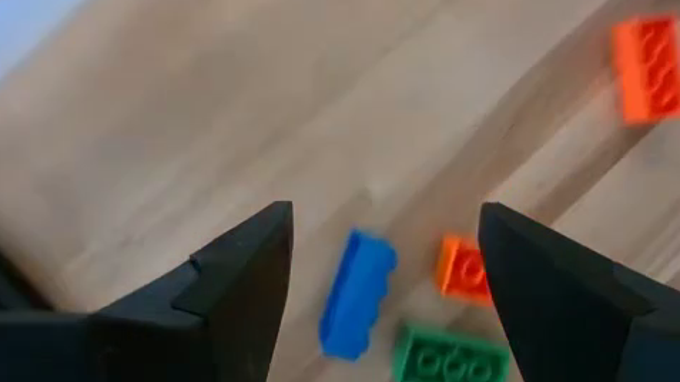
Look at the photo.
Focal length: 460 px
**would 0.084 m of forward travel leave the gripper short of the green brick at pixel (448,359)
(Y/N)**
Y

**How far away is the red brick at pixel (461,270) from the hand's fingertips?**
approx. 7.0 in

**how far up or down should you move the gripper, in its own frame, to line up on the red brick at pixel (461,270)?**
down by 4.2 in

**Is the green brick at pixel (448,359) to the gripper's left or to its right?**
right

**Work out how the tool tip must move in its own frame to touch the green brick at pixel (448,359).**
right by 1.8 in, then down by 6.2 in, then forward by 4.6 in

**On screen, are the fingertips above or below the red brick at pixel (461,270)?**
above

